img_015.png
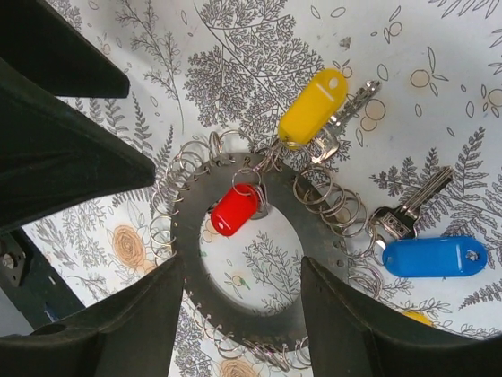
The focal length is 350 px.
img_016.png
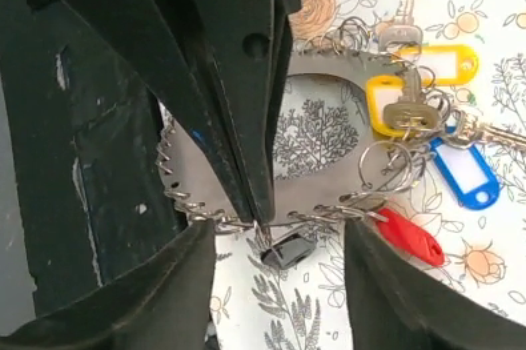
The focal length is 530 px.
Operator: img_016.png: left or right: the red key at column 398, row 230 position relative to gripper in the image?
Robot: right
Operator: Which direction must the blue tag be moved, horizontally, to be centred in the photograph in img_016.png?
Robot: left
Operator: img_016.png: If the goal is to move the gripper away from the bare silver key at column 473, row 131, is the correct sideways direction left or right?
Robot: left
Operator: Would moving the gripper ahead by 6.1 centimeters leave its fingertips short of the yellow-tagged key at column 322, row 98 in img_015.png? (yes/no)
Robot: Yes.
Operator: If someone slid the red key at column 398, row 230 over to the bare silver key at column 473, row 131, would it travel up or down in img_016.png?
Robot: up
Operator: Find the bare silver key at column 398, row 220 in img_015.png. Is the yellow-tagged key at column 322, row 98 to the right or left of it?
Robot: left
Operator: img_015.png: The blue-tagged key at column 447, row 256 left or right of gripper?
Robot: right
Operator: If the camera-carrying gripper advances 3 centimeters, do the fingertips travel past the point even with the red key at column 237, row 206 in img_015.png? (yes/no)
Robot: No.
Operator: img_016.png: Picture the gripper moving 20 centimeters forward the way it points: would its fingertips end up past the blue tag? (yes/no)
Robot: Yes.
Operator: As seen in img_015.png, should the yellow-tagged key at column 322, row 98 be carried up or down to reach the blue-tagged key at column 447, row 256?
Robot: down
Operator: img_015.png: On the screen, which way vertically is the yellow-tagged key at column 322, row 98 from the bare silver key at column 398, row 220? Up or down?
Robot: up
